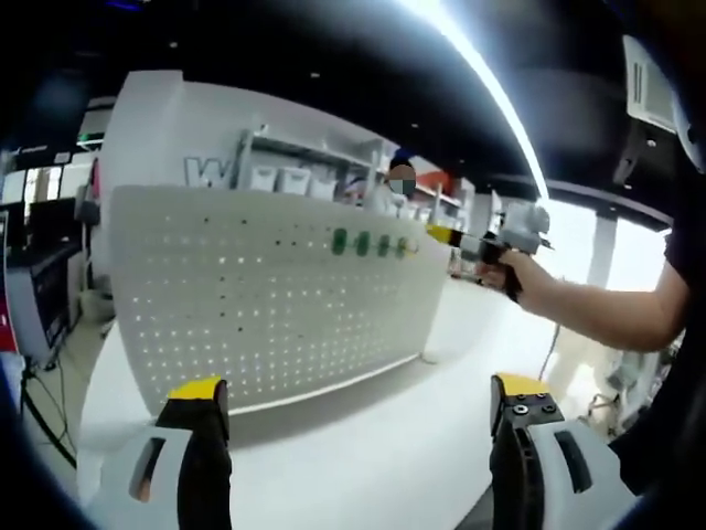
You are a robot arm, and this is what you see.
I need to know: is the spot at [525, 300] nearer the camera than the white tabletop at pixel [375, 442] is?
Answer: Yes.
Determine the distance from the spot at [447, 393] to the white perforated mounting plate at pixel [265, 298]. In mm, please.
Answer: They're about 466 millimetres apart.
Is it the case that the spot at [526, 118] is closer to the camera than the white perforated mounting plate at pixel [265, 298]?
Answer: No.
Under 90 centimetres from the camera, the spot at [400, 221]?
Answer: Yes.
